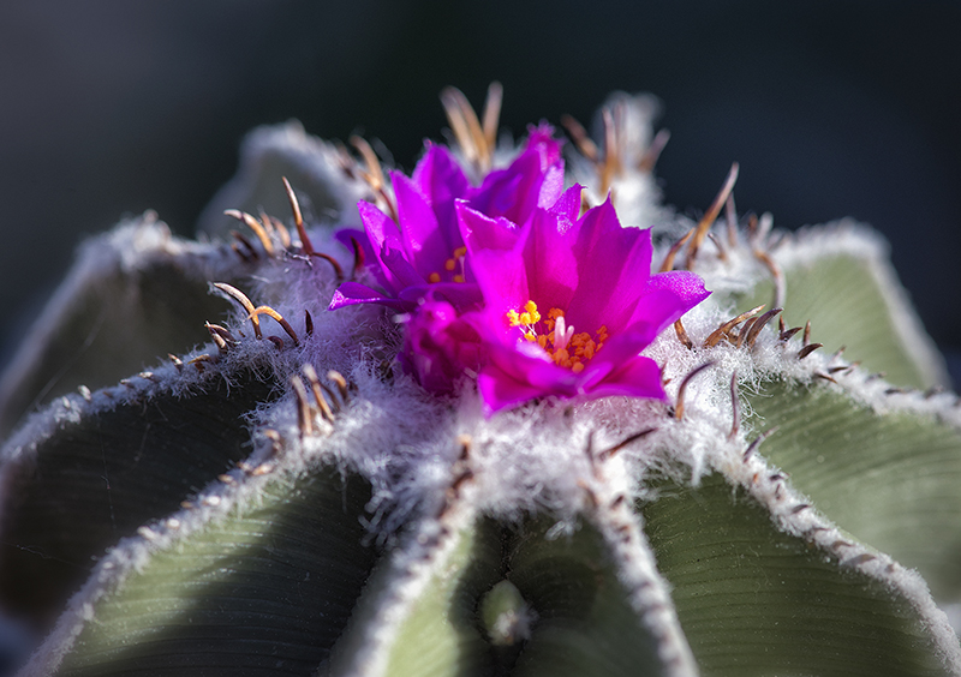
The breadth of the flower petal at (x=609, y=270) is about 0.7 centimetres.
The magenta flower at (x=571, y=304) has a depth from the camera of 12.9 centimetres.
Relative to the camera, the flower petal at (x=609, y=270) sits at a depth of 12.7 centimetres.
